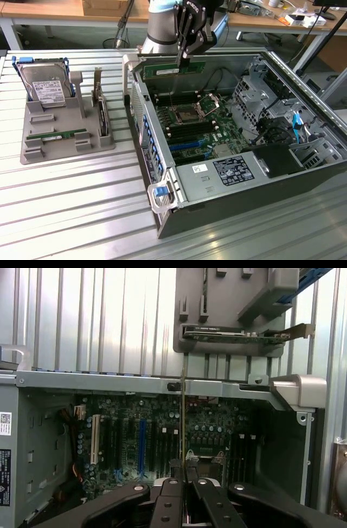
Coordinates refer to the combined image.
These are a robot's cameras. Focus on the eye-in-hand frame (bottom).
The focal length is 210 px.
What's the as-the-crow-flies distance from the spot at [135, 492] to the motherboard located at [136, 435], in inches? 11.5 in or so.
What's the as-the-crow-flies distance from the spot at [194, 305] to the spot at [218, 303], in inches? 1.8 in or so.
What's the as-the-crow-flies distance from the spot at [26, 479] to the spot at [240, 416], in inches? 13.0 in or so.
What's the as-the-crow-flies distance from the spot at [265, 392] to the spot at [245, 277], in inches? 10.0 in or so.
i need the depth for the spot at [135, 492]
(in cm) 9.6 cm, roughly.
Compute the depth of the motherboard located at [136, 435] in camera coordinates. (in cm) Depth: 38.3 cm.
